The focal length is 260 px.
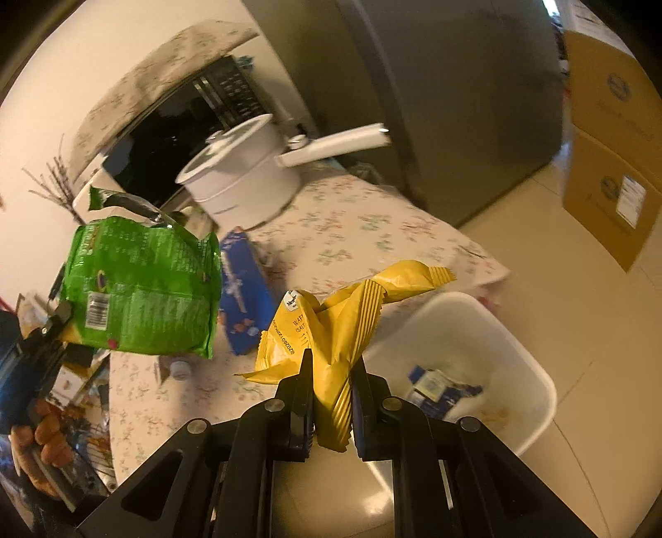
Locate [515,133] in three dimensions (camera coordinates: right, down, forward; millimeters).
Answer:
(519, -448, 478)

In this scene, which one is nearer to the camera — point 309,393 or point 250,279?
point 309,393

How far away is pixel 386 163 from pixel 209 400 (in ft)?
2.060

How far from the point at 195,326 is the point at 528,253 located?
2.445 ft

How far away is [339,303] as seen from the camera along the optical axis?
0.119m

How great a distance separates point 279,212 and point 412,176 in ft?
0.996

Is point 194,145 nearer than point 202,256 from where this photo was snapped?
No

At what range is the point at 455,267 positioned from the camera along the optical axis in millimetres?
288

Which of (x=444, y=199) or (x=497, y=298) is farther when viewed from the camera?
(x=444, y=199)

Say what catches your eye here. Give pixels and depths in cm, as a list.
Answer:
- crumpled yellow wrapper (336, 318): 11.2 cm
- floral tablecloth (364, 218): 38.1 cm
- grey fridge (455, 94): 36.2 cm
- white trash bin (512, 364): 25.4 cm

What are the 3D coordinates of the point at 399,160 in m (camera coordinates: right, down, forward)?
(0.151, -0.296, 0.512)

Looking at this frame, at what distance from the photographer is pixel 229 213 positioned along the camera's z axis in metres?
0.452

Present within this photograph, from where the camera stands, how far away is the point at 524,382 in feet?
0.774

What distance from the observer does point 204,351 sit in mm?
225

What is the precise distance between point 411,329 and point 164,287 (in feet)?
0.940

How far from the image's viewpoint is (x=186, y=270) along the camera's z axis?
8.30 inches

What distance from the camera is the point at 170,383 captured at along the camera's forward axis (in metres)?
0.358

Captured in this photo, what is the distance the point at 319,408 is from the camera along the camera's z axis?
0.282 feet
